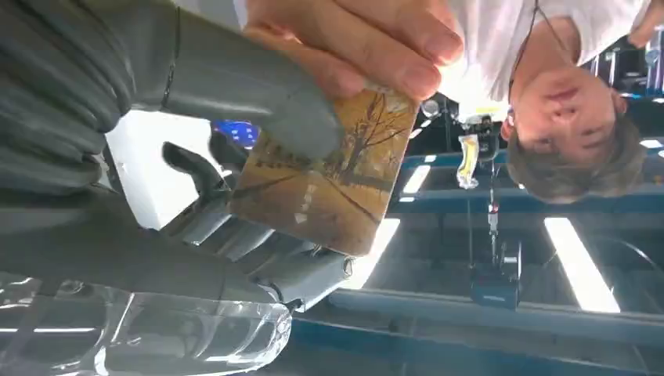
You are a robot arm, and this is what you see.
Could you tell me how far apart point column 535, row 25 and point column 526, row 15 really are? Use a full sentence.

The estimated distance from point column 526, row 15 to point column 535, row 25 is 1 in.

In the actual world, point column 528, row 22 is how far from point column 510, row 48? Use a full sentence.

The actual distance between point column 528, row 22 and point column 510, row 48 is close to 2 in.

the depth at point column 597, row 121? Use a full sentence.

Seen from the camera, point column 597, row 121 lies at a depth of 21 in.

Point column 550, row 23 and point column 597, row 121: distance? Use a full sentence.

Point column 550, row 23 and point column 597, row 121 are 9 in apart.

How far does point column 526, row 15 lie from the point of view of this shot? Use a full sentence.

From the lens, point column 526, row 15 is about 26 in away.

